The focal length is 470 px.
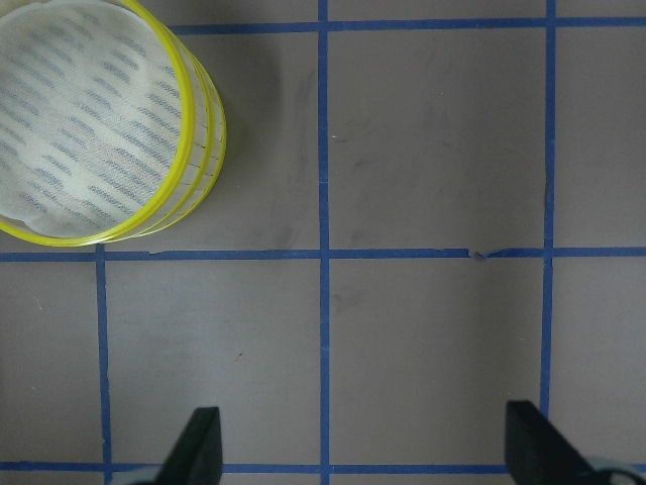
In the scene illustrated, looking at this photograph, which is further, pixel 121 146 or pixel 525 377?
pixel 525 377

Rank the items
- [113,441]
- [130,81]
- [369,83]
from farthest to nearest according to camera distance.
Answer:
[113,441] > [369,83] > [130,81]

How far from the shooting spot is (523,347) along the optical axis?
497mm

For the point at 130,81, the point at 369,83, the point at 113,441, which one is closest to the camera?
the point at 130,81

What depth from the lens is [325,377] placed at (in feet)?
1.658

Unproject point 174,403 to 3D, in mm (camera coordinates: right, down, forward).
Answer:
(-170, 181, 513)

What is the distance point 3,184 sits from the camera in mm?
407

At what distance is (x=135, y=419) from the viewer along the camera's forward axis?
20.29 inches

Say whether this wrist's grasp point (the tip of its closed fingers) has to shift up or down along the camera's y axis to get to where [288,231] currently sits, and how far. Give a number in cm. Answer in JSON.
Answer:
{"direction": "up", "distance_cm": 6.8}

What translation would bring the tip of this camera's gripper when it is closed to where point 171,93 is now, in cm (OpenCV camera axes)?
(-14.8, -18.7, 24.6)

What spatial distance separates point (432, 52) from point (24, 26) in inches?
14.82

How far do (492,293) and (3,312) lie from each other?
20.98 inches

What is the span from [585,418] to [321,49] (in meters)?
0.483

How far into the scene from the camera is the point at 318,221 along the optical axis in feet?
1.625

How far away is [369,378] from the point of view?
1.654ft

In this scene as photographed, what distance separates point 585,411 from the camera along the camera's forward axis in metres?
0.500

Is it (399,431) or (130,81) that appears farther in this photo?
(399,431)

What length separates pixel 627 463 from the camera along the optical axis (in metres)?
0.502

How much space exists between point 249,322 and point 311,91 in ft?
0.833

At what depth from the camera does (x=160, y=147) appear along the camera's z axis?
41.1cm

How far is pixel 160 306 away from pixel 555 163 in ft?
1.459

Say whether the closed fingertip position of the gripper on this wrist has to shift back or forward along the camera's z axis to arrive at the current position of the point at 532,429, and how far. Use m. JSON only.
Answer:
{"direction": "back", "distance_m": 0.033}

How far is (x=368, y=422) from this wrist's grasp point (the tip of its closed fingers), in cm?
37.6

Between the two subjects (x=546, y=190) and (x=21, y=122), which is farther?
(x=546, y=190)

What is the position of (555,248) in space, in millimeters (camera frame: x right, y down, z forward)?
(238, 9, 490)

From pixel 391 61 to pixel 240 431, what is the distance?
42.8 centimetres

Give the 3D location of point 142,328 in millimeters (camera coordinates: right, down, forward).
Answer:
(-203, 97, 508)
